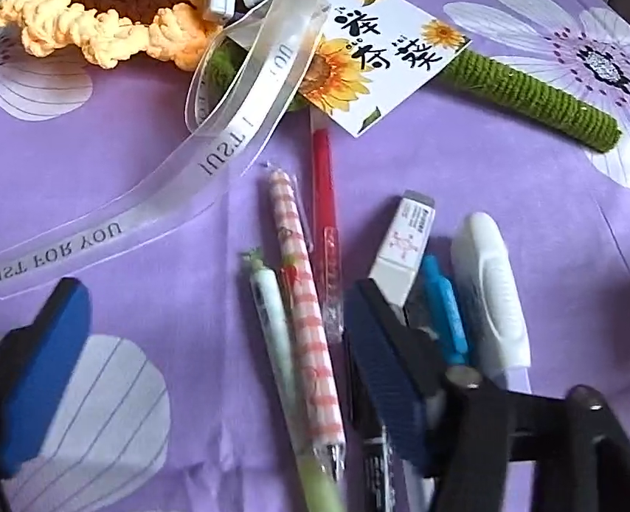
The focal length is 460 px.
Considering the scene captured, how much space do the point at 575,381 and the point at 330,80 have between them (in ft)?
0.575

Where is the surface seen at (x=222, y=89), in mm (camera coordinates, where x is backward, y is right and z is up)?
(-191, -41, 74)

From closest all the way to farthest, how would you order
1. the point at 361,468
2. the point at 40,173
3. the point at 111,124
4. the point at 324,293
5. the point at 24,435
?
the point at 24,435 → the point at 361,468 → the point at 324,293 → the point at 40,173 → the point at 111,124

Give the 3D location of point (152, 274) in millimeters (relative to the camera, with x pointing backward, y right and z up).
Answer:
(-173, -64, -8)

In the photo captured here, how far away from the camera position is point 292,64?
18.0cm

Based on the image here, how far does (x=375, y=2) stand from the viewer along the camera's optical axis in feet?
0.770

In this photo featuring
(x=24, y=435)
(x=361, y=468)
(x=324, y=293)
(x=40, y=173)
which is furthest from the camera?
(x=40, y=173)

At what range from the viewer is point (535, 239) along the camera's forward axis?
0.197 metres

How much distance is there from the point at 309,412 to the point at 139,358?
0.064 meters

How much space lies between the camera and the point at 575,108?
0.726ft

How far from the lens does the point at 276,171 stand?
197mm

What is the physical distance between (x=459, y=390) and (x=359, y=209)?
12.7cm

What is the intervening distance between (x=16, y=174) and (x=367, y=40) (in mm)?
199

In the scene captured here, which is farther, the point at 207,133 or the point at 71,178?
the point at 71,178

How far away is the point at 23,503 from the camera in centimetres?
11.8

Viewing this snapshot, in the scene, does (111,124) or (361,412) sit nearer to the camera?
(361,412)

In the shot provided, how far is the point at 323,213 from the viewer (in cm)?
19.1

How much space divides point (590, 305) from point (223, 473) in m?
0.167

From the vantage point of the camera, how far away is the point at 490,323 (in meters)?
0.152

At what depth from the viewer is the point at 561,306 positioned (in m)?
0.180

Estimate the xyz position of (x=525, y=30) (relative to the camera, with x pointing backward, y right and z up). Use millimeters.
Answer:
(-299, 176, 164)

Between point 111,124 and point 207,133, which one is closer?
point 207,133

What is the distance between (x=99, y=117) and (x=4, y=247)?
9.1 cm
